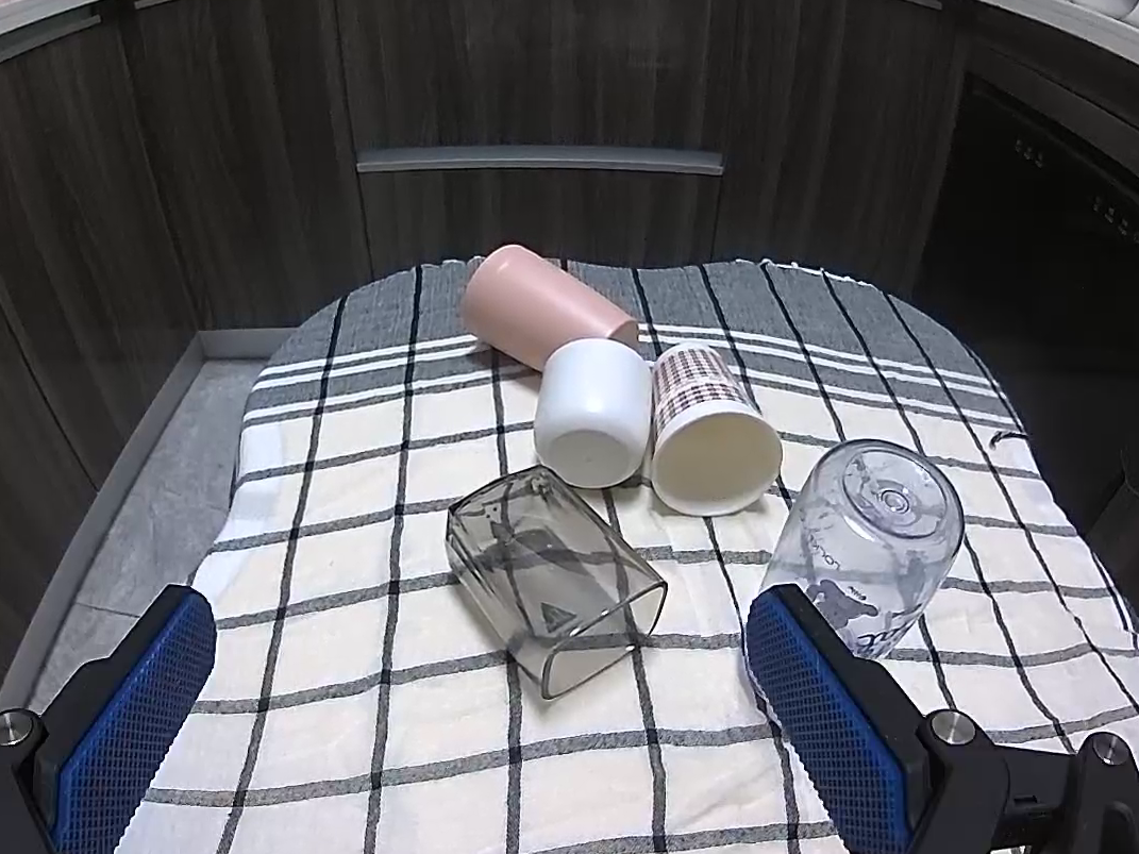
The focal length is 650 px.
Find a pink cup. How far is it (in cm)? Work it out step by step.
Position in the image: (542, 313)
Edges: (524, 365), (573, 276)
Apparent span = sqrt((573 - 524)^2 + (365 - 276)^2) = 102 px
Actual span: about 6.8 cm
Distance from the camera = focal length * actual span / apparent span = 650 * 6.8 / 102 = 43.3 cm
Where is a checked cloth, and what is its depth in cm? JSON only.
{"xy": [489, 802], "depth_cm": 23.8}
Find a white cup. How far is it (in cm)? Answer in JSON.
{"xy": [592, 414], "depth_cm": 34.2}
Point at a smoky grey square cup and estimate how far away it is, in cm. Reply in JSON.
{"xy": [553, 579], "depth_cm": 26.5}
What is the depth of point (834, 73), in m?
0.808
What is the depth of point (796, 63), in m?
0.810
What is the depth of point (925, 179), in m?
0.883
